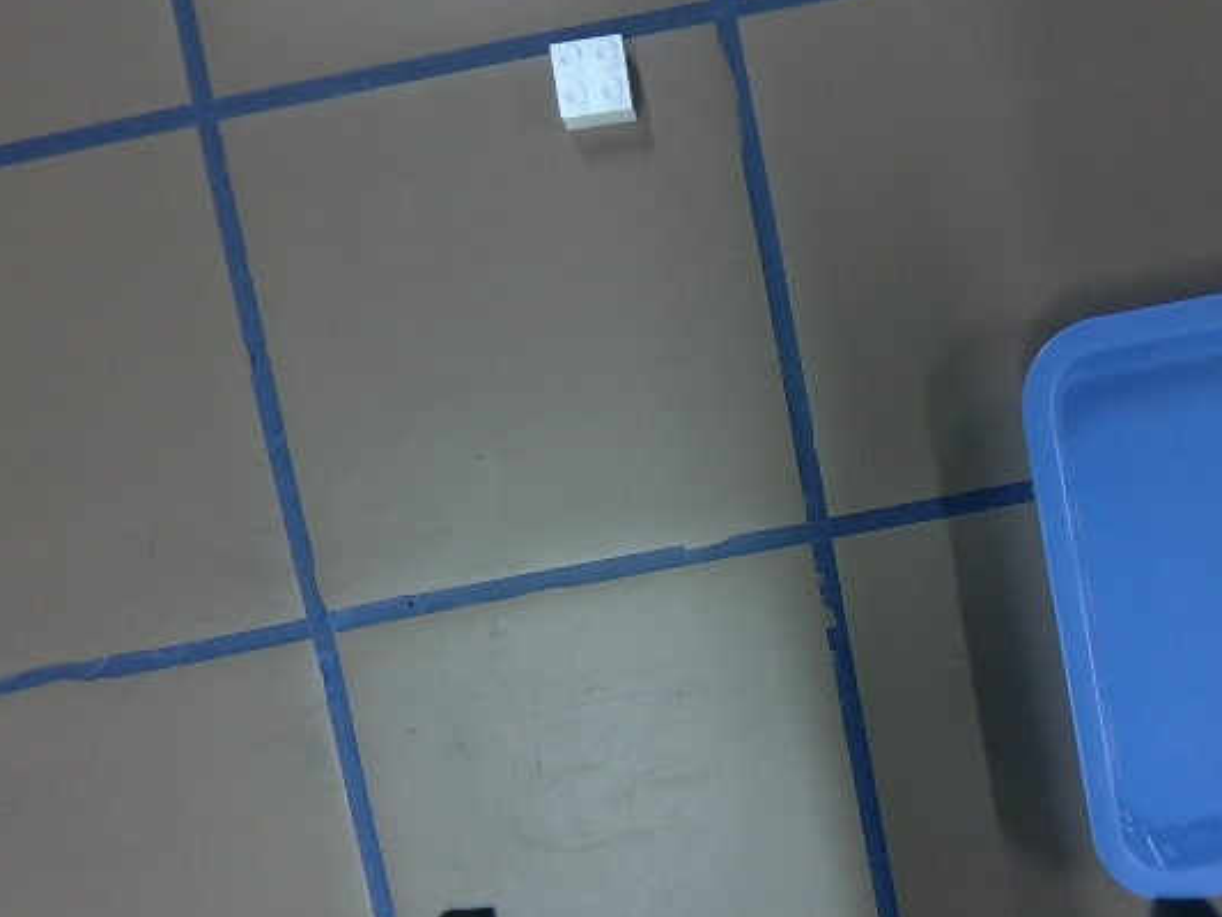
Is the white block at [593, 81] more than 1.3 centimetres wide, edge to edge?
Answer: Yes
Can you tell how far the white block at [593, 81] is from the camera? A rough figure will do.
Answer: Its depth is about 46 centimetres.
